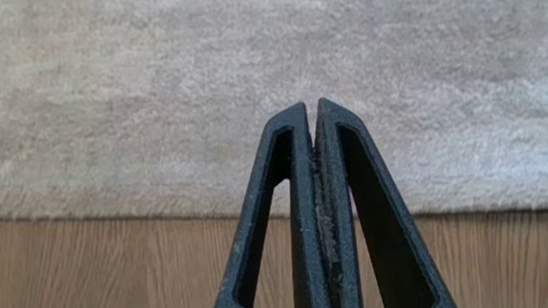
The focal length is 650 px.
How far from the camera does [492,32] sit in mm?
647

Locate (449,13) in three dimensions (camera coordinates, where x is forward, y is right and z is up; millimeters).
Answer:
(651, 174, 140)

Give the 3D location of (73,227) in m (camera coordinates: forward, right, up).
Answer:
(0.636, -0.199, -0.073)

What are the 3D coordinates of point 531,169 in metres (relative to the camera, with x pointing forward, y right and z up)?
(0.608, 0.238, -0.015)

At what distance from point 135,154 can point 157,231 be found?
79mm

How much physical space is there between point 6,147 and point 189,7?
0.757 ft

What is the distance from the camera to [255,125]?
1.958 ft

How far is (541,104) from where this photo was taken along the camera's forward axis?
62.7 centimetres

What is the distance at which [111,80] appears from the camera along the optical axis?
2.125 feet

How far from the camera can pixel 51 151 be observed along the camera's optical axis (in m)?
0.640

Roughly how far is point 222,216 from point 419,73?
9.42 inches

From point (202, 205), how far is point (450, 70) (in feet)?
0.908

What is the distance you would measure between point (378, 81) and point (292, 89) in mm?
85

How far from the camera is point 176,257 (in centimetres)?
63.0

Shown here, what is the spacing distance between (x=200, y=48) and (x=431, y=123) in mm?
240

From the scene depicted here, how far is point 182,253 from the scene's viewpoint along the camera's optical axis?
631 mm

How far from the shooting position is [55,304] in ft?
2.060

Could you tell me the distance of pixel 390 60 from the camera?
0.645 m
